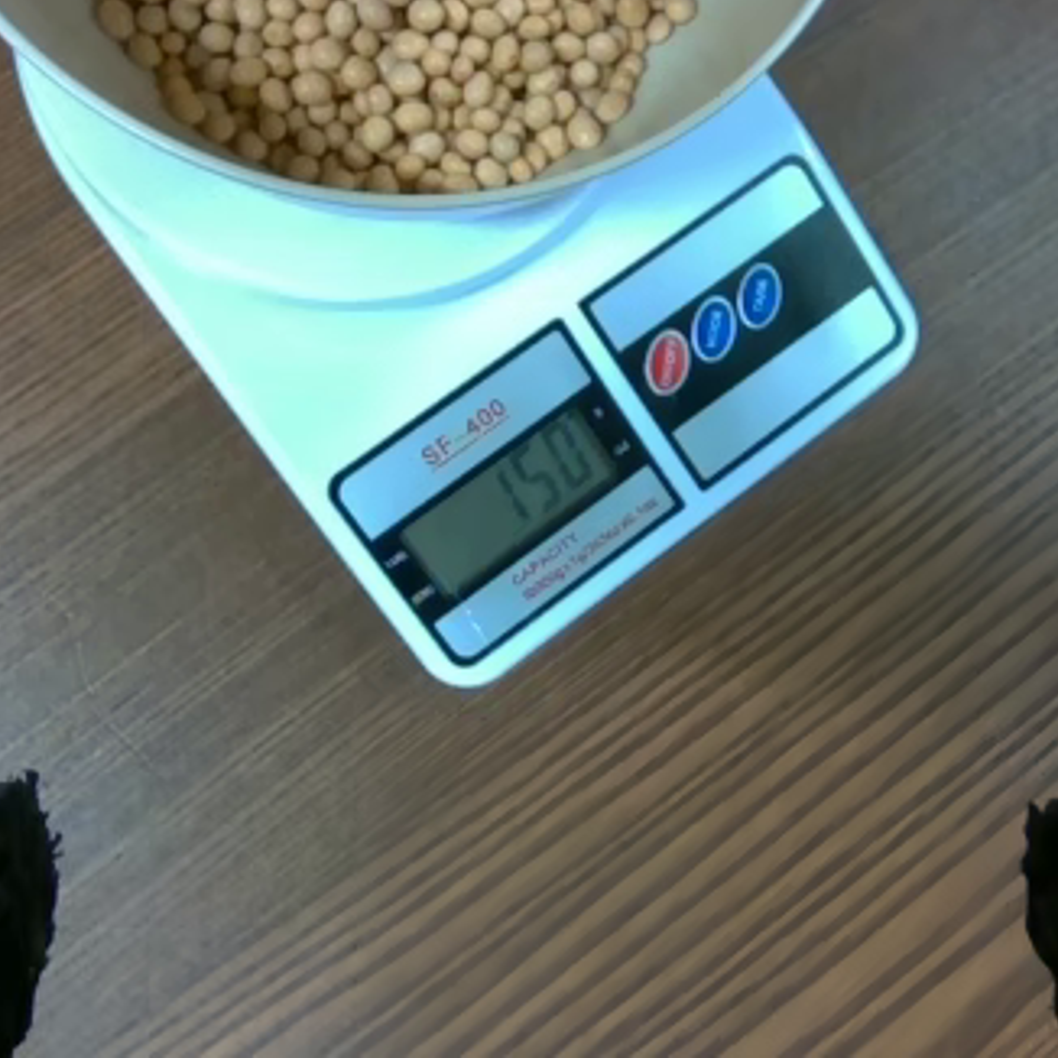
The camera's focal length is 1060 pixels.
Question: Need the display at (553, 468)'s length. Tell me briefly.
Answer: The longest measurement of the display at (553, 468) is around 5.1 centimetres.

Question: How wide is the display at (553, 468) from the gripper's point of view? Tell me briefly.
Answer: The display at (553, 468) has a width of 1.9 centimetres.

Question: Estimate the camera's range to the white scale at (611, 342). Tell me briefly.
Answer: From the viewpoint of this photo, the white scale at (611, 342) is 25.3 centimetres away.

